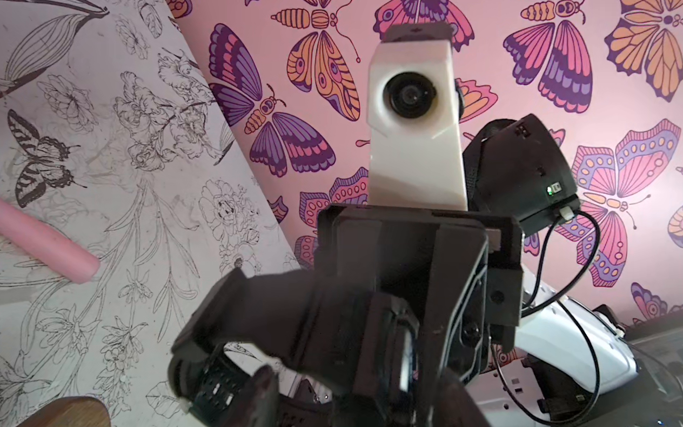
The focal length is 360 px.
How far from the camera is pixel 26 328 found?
0.312 m

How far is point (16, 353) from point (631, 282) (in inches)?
35.00

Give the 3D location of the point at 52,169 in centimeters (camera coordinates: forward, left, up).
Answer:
(37.1, 28.5, 4.2)

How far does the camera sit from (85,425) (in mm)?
249

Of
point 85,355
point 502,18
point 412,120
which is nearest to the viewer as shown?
point 412,120

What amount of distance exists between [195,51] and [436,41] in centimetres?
70.0

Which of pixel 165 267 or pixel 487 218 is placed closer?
pixel 487 218

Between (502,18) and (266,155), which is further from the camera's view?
(266,155)

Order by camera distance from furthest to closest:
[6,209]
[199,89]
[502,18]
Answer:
1. [199,89]
2. [502,18]
3. [6,209]

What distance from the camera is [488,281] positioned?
17.8 centimetres

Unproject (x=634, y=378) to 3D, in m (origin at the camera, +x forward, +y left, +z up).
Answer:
(0.370, -0.299, -0.156)

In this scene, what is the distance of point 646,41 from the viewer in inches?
21.47

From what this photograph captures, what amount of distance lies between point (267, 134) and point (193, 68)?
0.173 meters

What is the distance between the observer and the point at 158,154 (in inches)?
20.05

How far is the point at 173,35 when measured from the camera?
25.22 inches

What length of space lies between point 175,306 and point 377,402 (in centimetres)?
41.7

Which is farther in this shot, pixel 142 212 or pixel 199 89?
pixel 199 89

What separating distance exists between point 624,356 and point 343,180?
1.649 ft

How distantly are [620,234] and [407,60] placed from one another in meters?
0.723

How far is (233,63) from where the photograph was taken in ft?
2.294

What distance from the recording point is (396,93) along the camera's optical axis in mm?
144

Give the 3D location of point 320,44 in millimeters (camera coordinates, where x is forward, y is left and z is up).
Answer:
(653, 38, 294)

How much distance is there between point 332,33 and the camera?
0.642m
